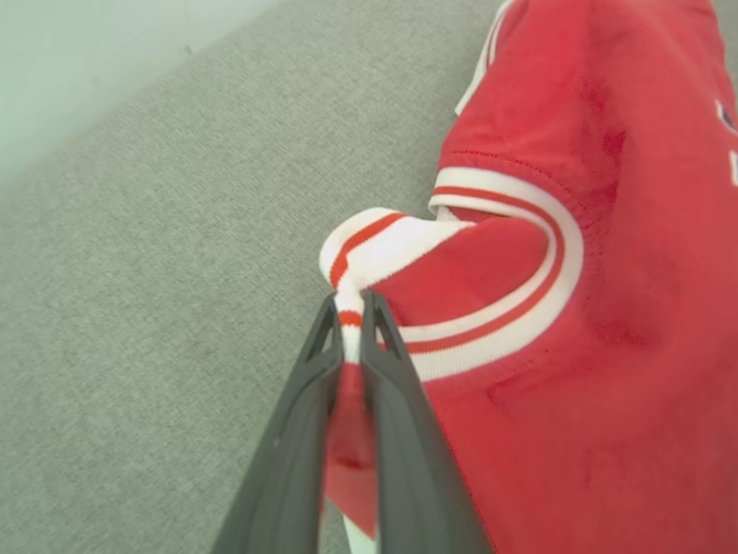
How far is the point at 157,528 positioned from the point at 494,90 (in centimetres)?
22.7

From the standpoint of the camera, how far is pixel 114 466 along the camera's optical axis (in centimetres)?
14.6

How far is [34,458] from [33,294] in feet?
0.266

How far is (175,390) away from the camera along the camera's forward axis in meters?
0.157

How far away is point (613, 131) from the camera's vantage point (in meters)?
0.142

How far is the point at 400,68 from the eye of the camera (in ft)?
0.752

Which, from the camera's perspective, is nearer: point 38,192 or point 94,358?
point 94,358

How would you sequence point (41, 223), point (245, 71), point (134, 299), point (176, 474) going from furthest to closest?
point (245, 71), point (41, 223), point (134, 299), point (176, 474)

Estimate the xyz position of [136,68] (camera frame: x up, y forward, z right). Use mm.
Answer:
(202, 350, -224)

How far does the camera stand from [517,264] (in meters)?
0.145

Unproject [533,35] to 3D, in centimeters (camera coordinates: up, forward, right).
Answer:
(9.8, 15.6, 6.7)

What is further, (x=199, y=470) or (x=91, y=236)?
(x=91, y=236)

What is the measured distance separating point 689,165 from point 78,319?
0.841ft

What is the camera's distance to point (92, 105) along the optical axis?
34.1 cm

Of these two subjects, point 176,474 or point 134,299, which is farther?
point 134,299

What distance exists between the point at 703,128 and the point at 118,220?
0.836ft

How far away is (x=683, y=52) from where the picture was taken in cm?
14.4

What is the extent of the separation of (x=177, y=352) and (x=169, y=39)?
1.127 feet

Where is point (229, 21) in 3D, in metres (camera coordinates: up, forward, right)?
(0.265, 0.384, -0.144)

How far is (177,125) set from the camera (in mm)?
219

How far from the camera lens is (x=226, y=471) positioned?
0.479ft

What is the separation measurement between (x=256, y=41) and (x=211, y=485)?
0.266 meters

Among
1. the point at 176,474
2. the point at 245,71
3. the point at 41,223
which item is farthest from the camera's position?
the point at 245,71
